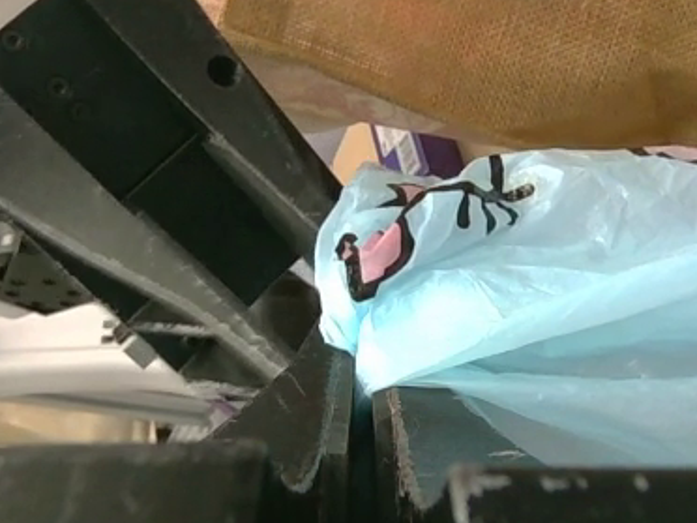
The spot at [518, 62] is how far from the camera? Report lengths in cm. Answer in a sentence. Looking through the camera, the spot at [518, 62] is about 33.8 cm away.
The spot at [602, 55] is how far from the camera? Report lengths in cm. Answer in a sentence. Looking through the camera, the spot at [602, 55] is about 33.6 cm away.
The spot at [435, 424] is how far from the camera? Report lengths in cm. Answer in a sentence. Looking through the camera, the spot at [435, 424] is about 8.5 cm away.
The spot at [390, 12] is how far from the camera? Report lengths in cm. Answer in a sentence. Looking through the camera, the spot at [390, 12] is about 32.9 cm away.
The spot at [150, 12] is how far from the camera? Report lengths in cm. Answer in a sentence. Looking through the camera, the spot at [150, 12] is about 17.8 cm away.
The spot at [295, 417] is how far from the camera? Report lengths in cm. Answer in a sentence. Looking through the camera, the spot at [295, 417] is about 8.8 cm away.
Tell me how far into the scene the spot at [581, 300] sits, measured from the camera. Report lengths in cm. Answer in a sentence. The spot at [581, 300] lies at roughly 10.3 cm from the camera.
